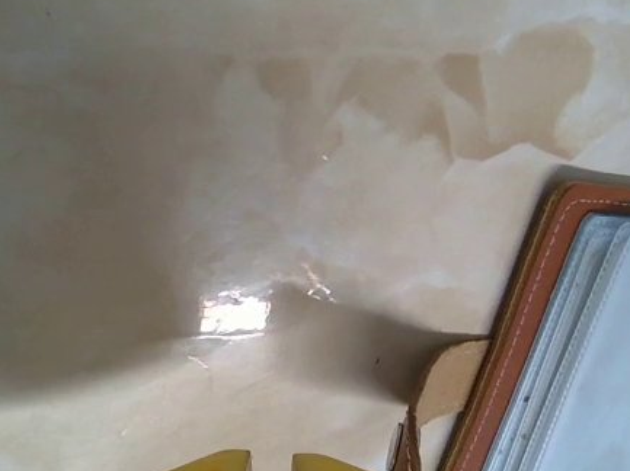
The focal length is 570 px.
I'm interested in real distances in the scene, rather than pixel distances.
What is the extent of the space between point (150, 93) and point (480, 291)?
9.0 centimetres

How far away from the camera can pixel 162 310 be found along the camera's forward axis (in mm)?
101

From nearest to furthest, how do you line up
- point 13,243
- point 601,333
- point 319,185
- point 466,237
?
point 13,243 < point 319,185 < point 466,237 < point 601,333

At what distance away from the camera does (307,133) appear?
0.10m

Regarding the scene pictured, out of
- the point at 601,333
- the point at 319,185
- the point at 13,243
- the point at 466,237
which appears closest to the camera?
the point at 13,243

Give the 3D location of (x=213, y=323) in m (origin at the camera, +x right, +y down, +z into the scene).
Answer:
(-0.019, 0.017, 0.107)

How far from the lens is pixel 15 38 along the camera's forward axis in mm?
75

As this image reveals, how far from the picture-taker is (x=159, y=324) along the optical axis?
10.2 centimetres

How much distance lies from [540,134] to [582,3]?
0.085ft

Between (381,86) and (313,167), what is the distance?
0.02m

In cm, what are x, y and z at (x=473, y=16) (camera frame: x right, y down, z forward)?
(2.9, -4.0, 10.9)

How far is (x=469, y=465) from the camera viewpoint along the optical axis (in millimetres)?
156

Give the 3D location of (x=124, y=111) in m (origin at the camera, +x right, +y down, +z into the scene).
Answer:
(-0.029, -0.019, 0.086)

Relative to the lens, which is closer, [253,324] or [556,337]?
[253,324]

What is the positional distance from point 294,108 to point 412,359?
0.07 metres

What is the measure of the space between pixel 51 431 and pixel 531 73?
116 mm

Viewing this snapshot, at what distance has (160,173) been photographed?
0.09 metres

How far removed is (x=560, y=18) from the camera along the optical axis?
11.9 cm

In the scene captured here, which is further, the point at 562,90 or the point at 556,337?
the point at 556,337

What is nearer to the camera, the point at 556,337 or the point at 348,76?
the point at 348,76

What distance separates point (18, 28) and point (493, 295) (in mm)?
115

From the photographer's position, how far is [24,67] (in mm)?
77

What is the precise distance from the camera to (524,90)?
12.1 cm
